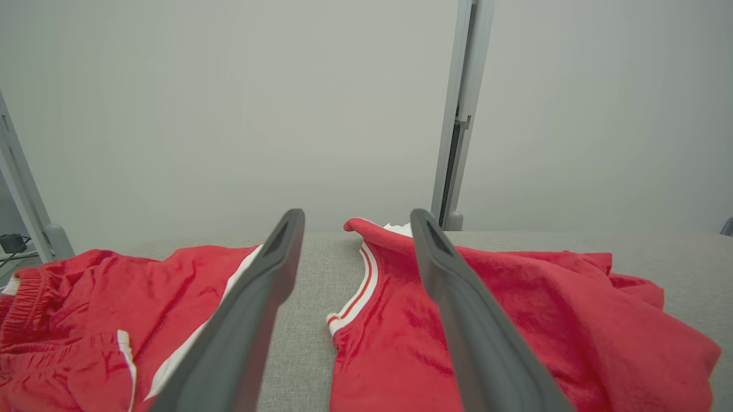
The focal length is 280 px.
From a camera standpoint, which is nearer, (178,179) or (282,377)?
(282,377)

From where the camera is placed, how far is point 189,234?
788mm

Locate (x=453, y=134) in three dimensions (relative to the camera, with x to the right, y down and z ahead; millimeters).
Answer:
(225, -218, 734)

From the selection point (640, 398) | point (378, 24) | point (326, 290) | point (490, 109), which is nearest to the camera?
point (640, 398)

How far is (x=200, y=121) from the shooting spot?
662 millimetres

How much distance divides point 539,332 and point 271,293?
0.699 ft

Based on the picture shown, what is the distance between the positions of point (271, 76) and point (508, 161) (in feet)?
2.110

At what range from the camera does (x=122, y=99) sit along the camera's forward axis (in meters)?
0.631

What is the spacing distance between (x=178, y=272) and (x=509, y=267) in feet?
1.109

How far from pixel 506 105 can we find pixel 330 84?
440 mm

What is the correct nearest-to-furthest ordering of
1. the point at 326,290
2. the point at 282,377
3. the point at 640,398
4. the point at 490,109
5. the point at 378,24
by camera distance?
the point at 640,398, the point at 282,377, the point at 326,290, the point at 378,24, the point at 490,109

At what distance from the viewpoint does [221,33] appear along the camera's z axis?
58.8 centimetres

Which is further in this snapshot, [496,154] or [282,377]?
[496,154]

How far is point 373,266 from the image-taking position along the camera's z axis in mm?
353

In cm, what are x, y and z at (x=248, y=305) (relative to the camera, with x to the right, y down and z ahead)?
(-2.9, 2.1, 6.6)

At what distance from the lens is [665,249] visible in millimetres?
425

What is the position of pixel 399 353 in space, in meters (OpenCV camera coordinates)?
(0.026, 0.114, 0.228)

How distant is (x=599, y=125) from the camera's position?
0.721 meters

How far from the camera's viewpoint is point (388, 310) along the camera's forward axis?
0.899 feet

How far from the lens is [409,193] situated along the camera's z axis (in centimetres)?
76.8

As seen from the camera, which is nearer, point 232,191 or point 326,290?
point 326,290

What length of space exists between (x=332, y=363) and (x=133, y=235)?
0.866 meters

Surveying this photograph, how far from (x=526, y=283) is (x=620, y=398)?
86 millimetres
